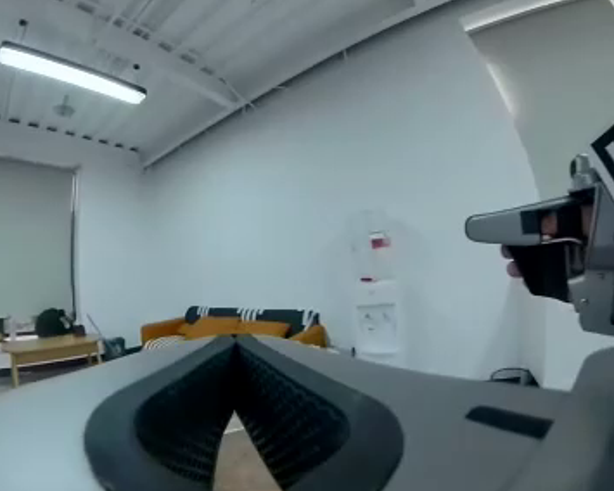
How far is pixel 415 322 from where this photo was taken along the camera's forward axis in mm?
1877

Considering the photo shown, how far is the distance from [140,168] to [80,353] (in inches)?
100.59

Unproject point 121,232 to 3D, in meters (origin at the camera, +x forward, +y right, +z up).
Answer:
(2.839, -2.379, 0.105)

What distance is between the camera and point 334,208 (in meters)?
2.108

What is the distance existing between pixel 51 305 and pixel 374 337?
3.353 meters

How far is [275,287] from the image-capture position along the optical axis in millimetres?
2359

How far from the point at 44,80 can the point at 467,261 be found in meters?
3.862

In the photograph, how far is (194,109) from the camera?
2567mm

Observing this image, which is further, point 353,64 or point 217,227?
point 217,227

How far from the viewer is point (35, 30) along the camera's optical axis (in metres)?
0.815

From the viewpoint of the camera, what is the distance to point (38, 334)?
5.772 ft

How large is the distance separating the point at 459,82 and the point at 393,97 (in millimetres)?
498

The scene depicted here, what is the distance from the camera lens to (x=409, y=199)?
6.135 feet

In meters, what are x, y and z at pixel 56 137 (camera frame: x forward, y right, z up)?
(2.013, -2.960, 1.246)

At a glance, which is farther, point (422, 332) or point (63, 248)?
point (63, 248)

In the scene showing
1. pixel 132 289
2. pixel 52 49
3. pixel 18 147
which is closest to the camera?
pixel 52 49

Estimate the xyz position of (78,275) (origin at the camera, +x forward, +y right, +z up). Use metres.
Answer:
(2.348, -2.633, -0.471)

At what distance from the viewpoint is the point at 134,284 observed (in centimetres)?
298.1

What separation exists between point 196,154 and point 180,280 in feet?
5.161

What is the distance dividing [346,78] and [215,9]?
120.0 cm

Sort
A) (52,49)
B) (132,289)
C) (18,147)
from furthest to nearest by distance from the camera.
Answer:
(132,289) > (18,147) > (52,49)

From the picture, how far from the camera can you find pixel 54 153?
2018 mm

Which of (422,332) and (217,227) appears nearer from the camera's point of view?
(422,332)
